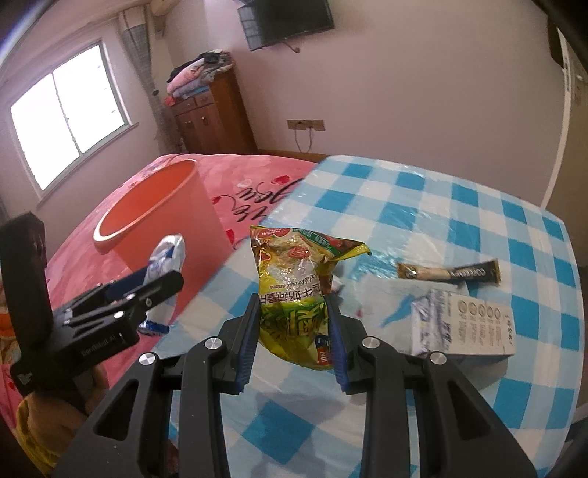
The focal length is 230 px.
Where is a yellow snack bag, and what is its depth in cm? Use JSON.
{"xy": [294, 290], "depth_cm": 11.0}
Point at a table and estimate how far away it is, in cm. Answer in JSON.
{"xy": [459, 205], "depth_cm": 31.0}
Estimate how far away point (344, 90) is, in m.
1.22
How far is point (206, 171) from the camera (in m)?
0.88
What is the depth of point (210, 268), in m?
0.35
